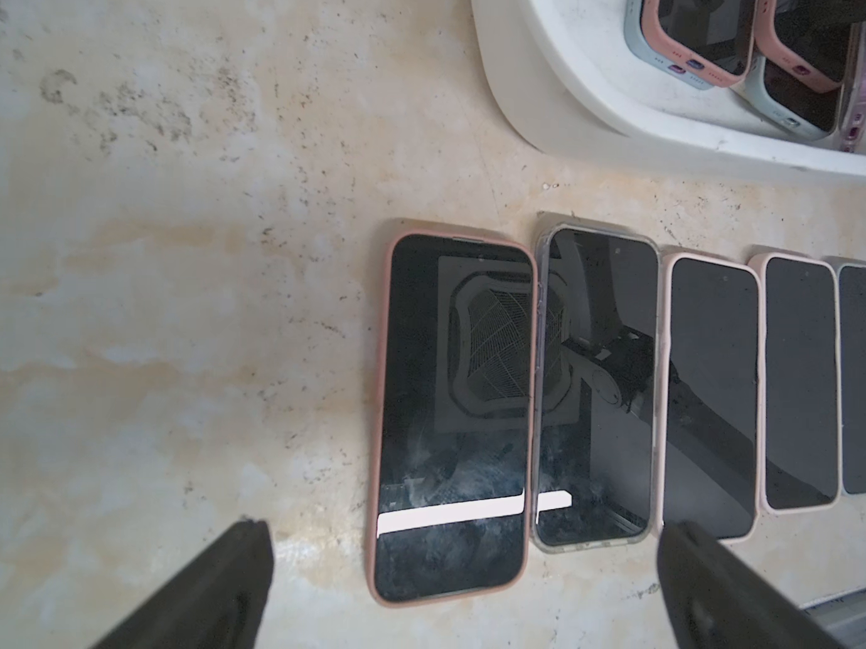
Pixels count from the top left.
Aligning the claw with the pink-cased phone located at (418, 229) in the end effector's frame takes 1.3 centimetres to the left and 2.7 centimetres up.
The forward distance from the fingertips along the gripper's axis to the pink-cased phone located at (418, 229) is 11.2 centimetres.
